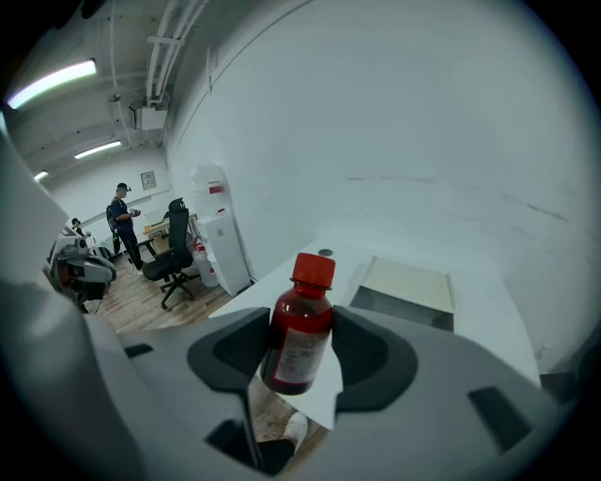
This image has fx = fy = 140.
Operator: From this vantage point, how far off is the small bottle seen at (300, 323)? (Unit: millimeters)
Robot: About 84 millimeters.
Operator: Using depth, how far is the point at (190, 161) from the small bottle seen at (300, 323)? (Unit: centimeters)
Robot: About 233 centimeters.
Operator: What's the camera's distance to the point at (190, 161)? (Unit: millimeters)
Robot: About 1479 millimeters.
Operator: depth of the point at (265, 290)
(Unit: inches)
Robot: About 17 inches.
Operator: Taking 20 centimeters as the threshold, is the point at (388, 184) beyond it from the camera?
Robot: Yes.
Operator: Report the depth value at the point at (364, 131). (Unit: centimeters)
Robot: About 41 centimeters.
